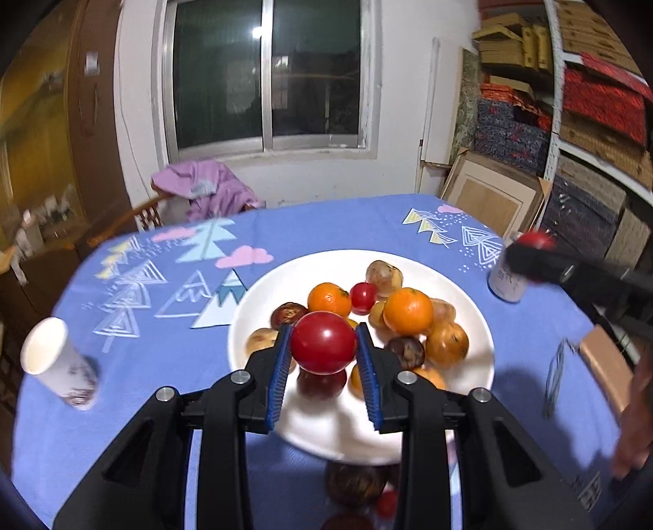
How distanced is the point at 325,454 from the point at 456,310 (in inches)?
8.28

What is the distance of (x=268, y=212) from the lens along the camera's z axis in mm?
480

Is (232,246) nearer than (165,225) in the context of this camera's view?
Yes

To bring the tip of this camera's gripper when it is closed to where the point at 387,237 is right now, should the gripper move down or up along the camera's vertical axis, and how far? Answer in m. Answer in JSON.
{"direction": "up", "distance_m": 0.091}

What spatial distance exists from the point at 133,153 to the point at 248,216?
1.049 meters

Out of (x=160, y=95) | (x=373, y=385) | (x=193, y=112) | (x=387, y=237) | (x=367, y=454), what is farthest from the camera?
(x=193, y=112)

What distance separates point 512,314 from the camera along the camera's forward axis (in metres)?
0.275

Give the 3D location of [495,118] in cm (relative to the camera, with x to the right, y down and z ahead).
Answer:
(101.0, -87.9, 100.5)

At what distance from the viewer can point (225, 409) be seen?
0.200 ft

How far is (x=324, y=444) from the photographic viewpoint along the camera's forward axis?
5.45 inches

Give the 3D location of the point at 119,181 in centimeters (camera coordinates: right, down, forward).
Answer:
(-102.9, -44.5, 90.4)

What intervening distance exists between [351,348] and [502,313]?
0.290m

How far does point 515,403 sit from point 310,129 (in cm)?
141.9

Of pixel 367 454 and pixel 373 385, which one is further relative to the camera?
pixel 367 454

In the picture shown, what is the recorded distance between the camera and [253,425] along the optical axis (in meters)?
0.063

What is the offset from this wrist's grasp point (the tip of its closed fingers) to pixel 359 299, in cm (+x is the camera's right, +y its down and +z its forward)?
(3.9, -0.3, 13.4)

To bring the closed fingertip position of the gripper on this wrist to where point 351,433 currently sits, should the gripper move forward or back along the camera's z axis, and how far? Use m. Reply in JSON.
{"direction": "forward", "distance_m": 0.033}

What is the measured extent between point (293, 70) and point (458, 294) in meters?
1.343

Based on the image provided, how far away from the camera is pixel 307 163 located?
4.043 ft

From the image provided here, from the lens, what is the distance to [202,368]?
8.45 inches

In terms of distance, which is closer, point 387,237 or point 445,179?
point 387,237

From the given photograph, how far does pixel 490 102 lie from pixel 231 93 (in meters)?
1.482

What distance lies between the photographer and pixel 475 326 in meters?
0.225

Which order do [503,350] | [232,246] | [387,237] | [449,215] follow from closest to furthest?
[503,350]
[232,246]
[387,237]
[449,215]

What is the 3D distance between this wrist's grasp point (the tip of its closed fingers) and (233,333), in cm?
11.4

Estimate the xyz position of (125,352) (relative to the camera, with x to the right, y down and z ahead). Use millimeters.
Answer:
(-232, 98, 215)

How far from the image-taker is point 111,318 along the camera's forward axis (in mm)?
252
